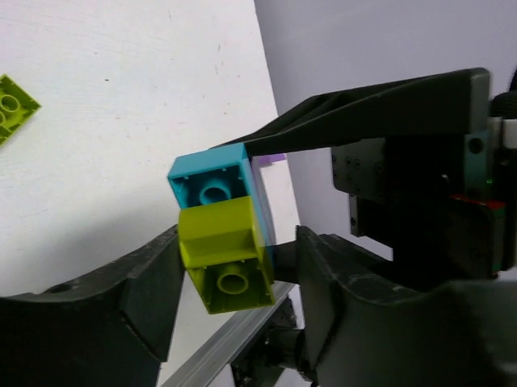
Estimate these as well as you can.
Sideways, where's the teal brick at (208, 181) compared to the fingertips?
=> left: 0.5 inches
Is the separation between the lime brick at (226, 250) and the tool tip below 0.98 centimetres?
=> no
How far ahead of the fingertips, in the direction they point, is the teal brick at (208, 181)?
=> about 0.4 inches
